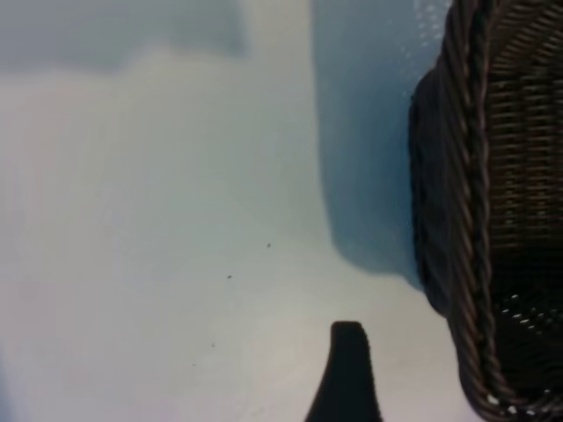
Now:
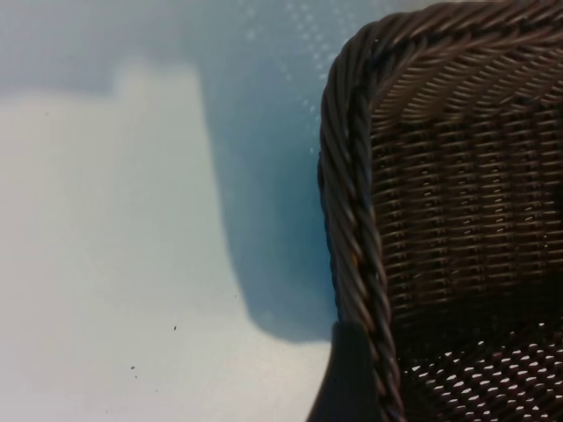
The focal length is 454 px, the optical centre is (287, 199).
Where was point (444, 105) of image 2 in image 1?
[532, 57]
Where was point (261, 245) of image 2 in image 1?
[350, 181]
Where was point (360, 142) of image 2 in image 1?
[479, 57]
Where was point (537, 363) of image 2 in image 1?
out of view
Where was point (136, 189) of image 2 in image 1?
[246, 119]
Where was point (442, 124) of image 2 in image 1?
[526, 78]
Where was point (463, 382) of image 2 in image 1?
[531, 323]
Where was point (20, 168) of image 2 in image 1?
[153, 92]
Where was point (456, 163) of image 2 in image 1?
[538, 116]
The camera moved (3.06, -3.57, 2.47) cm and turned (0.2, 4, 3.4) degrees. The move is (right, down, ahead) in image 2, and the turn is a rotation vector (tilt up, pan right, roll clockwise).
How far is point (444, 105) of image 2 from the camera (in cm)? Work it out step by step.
In image 1: (532, 57)
Lens distortion: small
Corrected for the turn = (532, 57) rotated by (-0.2, -4, -3.4) degrees = (484, 51)
Shift in y = 51 − 105 = -54 px
Pixels from centre = 51 − 199 = -148 px
Depth = (focal length × move down − pixels from centre × move ahead) / shift = (454 × (-3.57) − (-148) × 2.47) / (-54) = (-1620.78 − (-365.56)) / (-54) = -1255.22 / (-54) = 23.2 cm
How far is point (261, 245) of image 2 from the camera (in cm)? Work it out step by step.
In image 1: (350, 181)
Lens distortion: small
Corrected for the turn = (350, 181) rotated by (-0.2, -4, -3.4) degrees = (317, 180)
Shift in y = 180 − 245 = -65 px
Pixels from centre = 180 − 199 = -19 px
Depth = (focal length × move down − pixels from centre × move ahead) / shift = (454 × (-3.57) − (-19) × 2.47) / (-65) = (-1620.78 − (-46.93)) / (-65) = -1573.85 / (-65) = 24.2 cm
